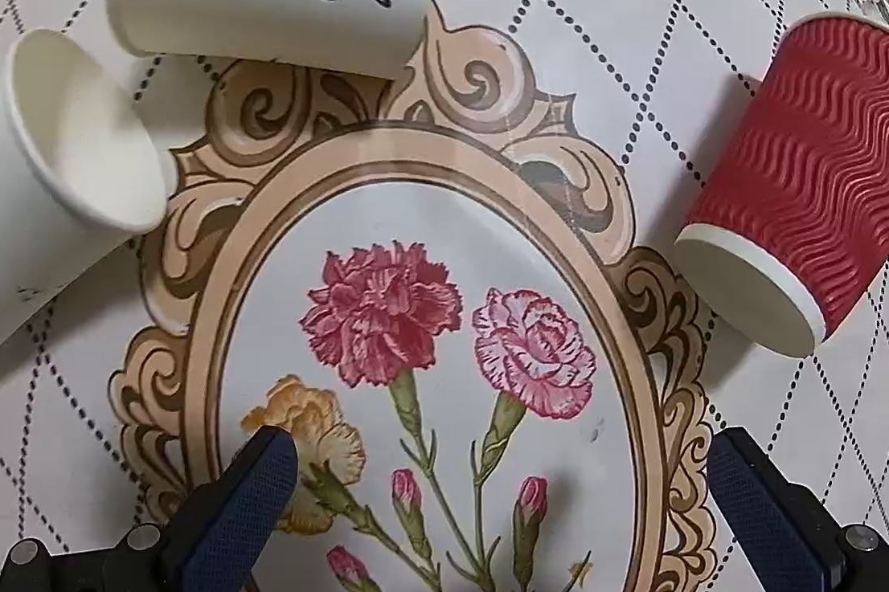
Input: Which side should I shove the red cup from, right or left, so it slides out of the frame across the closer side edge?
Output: left
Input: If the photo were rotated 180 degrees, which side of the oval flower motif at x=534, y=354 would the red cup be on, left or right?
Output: left
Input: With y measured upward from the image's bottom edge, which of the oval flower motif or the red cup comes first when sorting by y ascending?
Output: the oval flower motif
